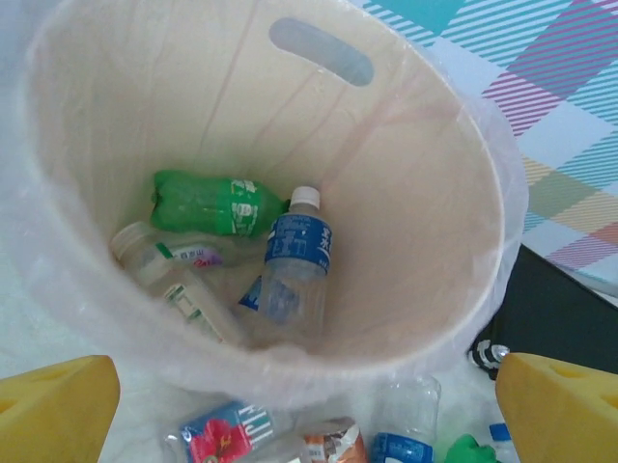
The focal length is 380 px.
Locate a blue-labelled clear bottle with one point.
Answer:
(294, 260)

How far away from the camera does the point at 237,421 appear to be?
347mm

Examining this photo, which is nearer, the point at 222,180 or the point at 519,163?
the point at 519,163

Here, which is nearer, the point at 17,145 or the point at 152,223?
the point at 17,145

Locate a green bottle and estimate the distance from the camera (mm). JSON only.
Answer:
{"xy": [217, 204], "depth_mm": 369}

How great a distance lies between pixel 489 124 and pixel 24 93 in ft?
0.844

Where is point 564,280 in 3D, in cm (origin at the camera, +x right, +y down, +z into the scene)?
(40.7, 7.4, 58.6)

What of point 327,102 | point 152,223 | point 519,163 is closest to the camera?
point 519,163

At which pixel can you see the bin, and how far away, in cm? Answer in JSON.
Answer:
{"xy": [415, 193], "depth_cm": 30.7}

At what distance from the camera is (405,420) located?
403 millimetres

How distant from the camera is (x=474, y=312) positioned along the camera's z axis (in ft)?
0.601

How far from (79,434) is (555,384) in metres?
0.097

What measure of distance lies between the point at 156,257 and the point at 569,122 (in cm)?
50.2

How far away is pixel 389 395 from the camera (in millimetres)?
435

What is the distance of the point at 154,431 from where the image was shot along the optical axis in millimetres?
363

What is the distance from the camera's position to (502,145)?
0.246 meters

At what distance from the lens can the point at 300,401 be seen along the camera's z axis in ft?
0.473

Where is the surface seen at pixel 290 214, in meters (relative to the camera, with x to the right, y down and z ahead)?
(-0.013, -0.018, 0.371)

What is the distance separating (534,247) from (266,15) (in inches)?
25.20

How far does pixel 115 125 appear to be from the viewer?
25.6 cm
